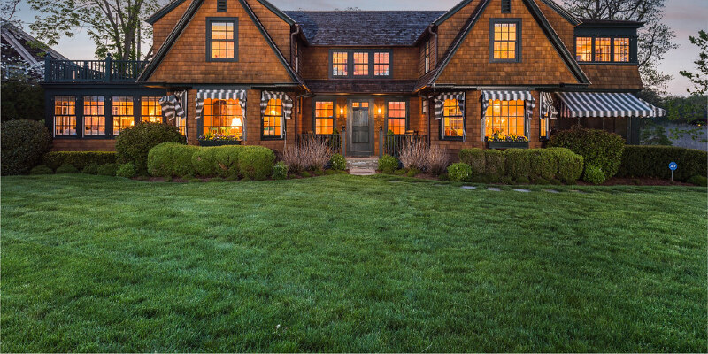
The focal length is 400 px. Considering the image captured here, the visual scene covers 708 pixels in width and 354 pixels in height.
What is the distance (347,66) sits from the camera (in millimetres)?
20281

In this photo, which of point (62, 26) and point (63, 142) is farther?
point (62, 26)

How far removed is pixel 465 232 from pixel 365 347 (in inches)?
153

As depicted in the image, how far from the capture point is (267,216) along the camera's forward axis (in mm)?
7410

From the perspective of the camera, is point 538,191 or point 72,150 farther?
point 72,150

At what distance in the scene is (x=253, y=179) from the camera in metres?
13.7

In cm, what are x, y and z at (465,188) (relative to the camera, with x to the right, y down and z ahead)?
(329, 33, 1179)

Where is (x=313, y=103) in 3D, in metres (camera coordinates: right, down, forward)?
(-2.02, -3.70, 20.06)

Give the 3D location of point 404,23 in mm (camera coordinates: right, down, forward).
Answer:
(2703, -8299, 21656)

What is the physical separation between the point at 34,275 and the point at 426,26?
20.7m

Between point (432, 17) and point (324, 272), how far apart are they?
68.7 ft

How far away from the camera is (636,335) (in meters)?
3.13

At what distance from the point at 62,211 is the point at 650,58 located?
115ft

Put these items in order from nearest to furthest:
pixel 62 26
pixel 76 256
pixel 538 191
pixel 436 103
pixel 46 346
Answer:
pixel 46 346 → pixel 76 256 → pixel 538 191 → pixel 436 103 → pixel 62 26

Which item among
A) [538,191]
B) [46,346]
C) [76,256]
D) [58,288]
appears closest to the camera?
[46,346]

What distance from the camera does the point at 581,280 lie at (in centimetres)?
430

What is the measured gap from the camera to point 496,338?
3.02m

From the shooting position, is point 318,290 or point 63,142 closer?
point 318,290

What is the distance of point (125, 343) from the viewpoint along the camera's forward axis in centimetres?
291

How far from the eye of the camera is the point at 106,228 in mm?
6410

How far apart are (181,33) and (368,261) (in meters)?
15.5

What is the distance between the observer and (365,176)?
13.9 meters

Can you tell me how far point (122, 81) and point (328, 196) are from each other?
1466cm
